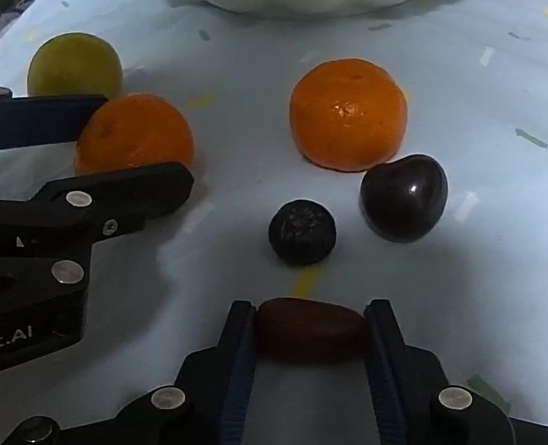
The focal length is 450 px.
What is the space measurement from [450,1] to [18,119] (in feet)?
0.87

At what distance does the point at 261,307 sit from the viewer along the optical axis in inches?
4.81

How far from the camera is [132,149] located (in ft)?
0.47

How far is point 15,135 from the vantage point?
0.14 metres

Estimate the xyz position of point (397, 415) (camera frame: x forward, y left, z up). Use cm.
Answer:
(7.7, -2.3, -3.7)

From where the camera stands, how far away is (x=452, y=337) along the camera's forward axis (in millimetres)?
122

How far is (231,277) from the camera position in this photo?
144 millimetres

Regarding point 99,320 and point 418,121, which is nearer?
point 99,320

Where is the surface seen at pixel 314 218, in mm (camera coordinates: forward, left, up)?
(142, -13, 1)

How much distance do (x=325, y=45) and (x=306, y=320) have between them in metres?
0.17

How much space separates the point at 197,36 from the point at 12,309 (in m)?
0.21

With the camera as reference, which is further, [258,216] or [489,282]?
[258,216]

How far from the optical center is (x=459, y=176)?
0.16m

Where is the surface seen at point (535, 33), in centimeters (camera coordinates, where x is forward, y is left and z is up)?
(22.8, -16.2, 11.6)

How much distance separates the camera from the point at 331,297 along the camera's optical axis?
0.14 meters

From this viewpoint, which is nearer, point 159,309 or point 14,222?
point 14,222

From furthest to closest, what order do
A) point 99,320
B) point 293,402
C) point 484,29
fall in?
1. point 484,29
2. point 99,320
3. point 293,402

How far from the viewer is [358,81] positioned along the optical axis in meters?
0.15

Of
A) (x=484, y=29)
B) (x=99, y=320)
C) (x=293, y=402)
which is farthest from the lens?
(x=484, y=29)

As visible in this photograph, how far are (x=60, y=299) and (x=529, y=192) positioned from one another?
157 mm

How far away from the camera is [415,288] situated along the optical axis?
134 millimetres

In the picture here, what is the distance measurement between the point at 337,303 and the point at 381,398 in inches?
1.75
